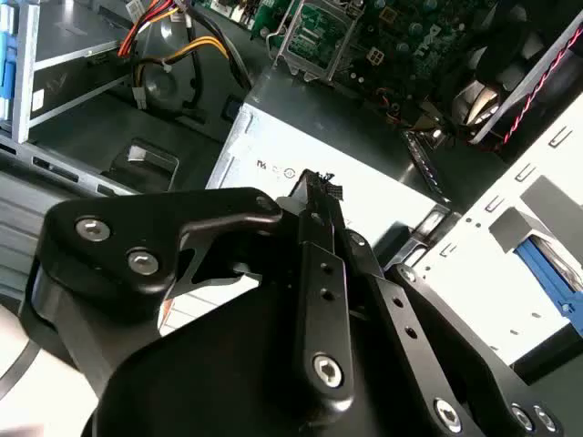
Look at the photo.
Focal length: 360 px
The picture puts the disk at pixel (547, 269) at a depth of 33 centimeters.
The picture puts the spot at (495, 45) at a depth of 21 centimeters.
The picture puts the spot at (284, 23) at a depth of 28 centimeters.
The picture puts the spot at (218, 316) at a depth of 8 centimeters.
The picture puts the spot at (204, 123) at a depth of 35 centimeters.
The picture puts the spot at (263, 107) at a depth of 20 centimeters.
